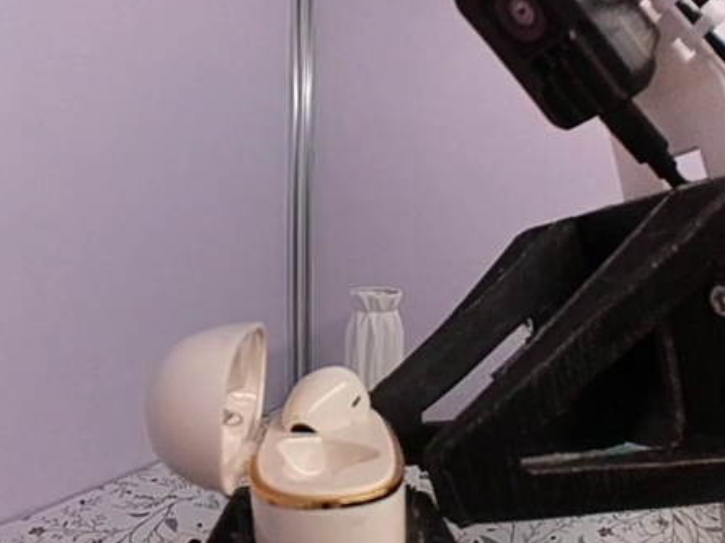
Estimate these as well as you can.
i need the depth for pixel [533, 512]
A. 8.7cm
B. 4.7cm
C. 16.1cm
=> A. 8.7cm
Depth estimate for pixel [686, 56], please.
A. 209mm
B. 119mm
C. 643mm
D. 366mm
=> B. 119mm
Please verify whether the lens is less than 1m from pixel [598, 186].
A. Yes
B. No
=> A. Yes
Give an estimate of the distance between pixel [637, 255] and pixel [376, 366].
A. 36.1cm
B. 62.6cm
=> B. 62.6cm
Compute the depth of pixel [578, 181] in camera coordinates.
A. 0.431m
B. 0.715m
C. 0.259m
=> B. 0.715m
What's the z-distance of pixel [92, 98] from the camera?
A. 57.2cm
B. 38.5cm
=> A. 57.2cm
